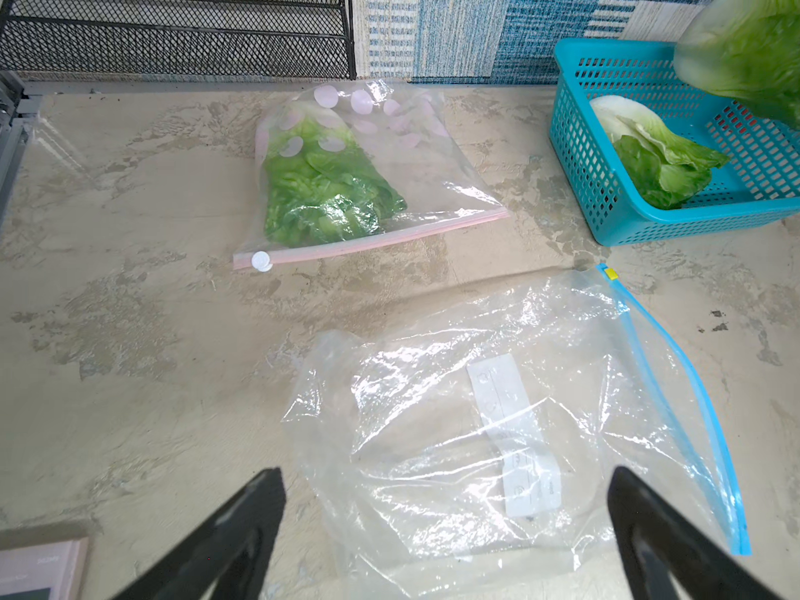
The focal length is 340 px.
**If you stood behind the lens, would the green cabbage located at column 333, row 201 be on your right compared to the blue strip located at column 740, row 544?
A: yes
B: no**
B

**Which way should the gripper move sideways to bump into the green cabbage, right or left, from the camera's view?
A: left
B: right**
A

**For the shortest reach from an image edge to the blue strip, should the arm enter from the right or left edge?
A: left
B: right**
B

